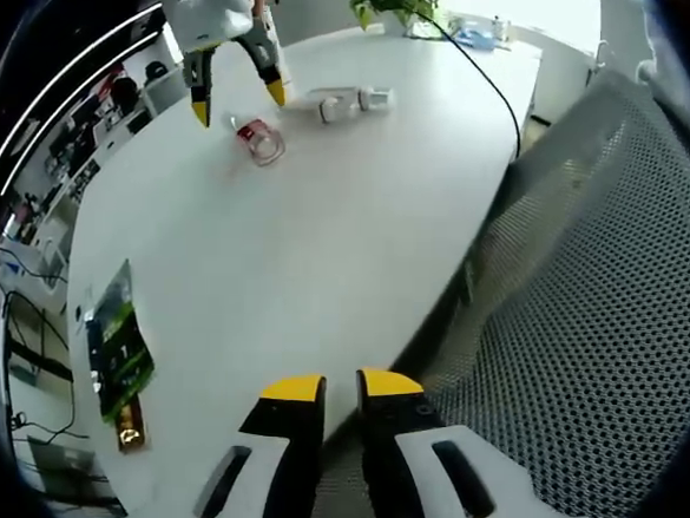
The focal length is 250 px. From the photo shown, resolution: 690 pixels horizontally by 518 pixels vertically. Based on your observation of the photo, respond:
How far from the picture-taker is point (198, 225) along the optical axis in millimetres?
219

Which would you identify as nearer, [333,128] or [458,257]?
[458,257]

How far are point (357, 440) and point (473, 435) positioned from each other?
0.080 metres

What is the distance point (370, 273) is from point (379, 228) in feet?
0.122

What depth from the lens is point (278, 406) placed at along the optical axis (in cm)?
7.7

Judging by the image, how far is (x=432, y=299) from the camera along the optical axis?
0.146 m

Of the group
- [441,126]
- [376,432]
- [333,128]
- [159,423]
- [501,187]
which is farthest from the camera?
[333,128]

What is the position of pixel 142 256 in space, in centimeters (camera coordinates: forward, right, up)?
(21.5, -23.0, 0.2)

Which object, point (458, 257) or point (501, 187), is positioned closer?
point (458, 257)

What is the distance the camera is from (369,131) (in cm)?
25.5

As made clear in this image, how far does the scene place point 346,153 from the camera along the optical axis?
237mm

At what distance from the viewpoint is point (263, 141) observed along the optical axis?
0.244 metres

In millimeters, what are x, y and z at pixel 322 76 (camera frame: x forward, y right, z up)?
(421, -46, 382)

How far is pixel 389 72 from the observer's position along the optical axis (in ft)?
1.252

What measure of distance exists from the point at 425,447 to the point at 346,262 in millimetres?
129

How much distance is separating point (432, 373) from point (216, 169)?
0.314 meters

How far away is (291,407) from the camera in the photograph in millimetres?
77
